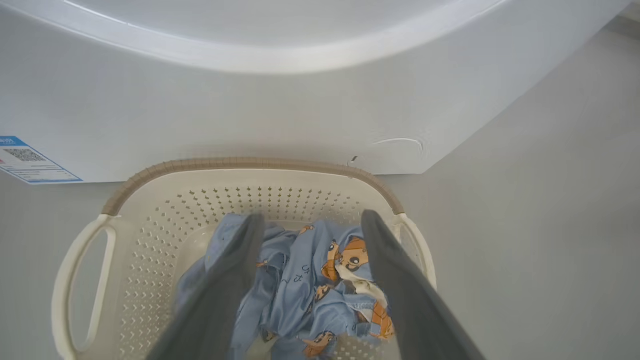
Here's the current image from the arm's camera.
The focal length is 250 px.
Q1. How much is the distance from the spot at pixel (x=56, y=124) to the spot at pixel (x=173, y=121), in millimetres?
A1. 98 millimetres.

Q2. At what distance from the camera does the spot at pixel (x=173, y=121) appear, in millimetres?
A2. 226 millimetres.

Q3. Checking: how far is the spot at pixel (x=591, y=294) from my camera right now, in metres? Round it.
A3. 0.41 metres.

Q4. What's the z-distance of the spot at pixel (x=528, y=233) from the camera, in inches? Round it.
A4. 17 inches.

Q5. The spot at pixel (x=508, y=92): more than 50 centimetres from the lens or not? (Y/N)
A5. N.

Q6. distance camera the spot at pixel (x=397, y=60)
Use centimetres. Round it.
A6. 20 centimetres.

